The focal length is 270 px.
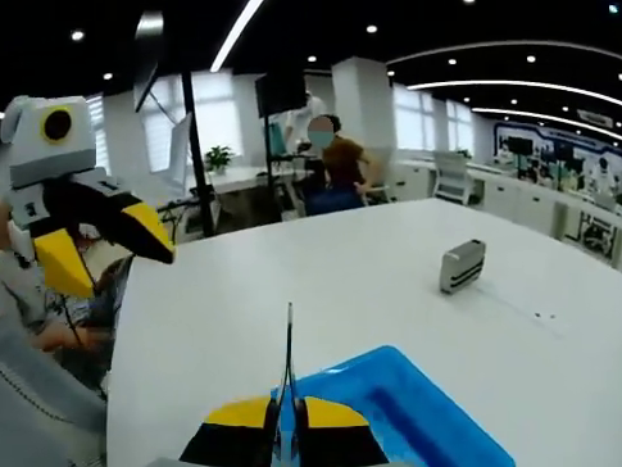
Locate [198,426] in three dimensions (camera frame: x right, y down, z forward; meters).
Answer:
(-0.101, 0.176, 0.186)

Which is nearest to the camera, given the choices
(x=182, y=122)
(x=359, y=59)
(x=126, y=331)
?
(x=126, y=331)

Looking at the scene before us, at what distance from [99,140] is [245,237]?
156.04 inches

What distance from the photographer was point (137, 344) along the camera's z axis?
11.43 inches

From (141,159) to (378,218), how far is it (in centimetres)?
383.4

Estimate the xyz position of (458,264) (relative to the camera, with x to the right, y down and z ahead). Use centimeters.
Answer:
(22.8, 4.1, 37.2)

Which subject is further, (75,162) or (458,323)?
(458,323)

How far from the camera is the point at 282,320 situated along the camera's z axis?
0.352 m

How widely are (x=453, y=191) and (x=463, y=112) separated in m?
4.465

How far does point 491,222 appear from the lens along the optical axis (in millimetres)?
779

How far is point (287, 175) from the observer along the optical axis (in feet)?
6.959

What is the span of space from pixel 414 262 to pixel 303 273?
225 mm

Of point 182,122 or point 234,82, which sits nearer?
point 182,122

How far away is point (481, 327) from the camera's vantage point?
0.305 metres

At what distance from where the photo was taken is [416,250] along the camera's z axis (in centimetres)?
56.7

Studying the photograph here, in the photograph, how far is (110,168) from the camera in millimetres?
3139

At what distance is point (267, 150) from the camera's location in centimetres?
183.6

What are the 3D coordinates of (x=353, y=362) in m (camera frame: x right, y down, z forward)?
(0.038, 0.108, 0.210)

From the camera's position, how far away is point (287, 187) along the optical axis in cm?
224.6

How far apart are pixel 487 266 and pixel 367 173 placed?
5.048 feet

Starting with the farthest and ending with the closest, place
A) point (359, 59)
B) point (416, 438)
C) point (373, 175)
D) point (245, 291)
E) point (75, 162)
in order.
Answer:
point (359, 59) > point (373, 175) > point (245, 291) > point (416, 438) > point (75, 162)

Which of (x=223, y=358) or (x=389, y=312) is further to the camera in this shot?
(x=389, y=312)

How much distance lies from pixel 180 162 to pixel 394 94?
4.891 m
